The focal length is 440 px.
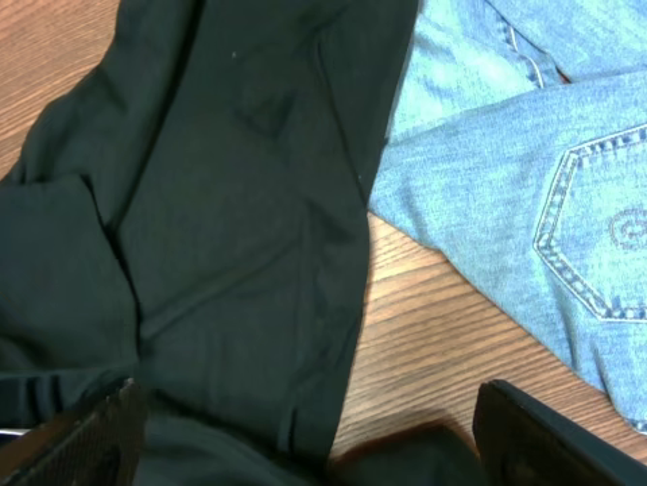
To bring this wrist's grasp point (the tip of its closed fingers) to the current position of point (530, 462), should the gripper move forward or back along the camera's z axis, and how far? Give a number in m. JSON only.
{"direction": "back", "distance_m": 0.020}

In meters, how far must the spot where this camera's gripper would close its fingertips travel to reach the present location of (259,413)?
0.240

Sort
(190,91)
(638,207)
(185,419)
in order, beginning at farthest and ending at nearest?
(190,91), (185,419), (638,207)

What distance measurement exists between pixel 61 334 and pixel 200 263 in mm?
124

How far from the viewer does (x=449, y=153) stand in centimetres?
29.5

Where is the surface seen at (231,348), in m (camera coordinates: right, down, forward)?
(-0.068, 0.078, 0.320)

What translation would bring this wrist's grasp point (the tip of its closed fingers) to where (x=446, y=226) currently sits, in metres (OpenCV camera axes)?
(0.084, -0.046, 0.196)

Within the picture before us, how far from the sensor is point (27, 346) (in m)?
0.326

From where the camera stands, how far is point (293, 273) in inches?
12.56

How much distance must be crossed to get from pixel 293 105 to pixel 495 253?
177 mm

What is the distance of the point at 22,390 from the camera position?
32.9 centimetres

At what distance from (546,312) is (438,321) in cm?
6.8

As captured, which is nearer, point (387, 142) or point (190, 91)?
point (387, 142)

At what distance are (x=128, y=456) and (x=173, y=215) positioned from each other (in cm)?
26.5

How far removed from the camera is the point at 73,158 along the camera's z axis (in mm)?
344

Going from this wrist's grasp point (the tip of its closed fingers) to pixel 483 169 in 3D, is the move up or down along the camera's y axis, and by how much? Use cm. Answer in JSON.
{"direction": "up", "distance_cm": 8.3}

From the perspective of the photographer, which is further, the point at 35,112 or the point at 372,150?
the point at 35,112

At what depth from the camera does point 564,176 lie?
0.284 m

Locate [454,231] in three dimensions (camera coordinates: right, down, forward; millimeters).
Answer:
(86, -8, 290)

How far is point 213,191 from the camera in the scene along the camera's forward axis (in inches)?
13.01

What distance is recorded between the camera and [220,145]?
1.090ft

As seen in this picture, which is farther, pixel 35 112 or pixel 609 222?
pixel 35 112

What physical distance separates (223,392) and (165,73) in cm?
24.8

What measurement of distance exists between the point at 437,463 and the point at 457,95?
24.9 centimetres

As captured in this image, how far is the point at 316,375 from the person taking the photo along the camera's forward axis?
1.023 feet

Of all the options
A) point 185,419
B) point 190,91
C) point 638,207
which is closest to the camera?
point 638,207

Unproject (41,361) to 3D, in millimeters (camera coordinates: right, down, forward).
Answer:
(-211, 88, 317)
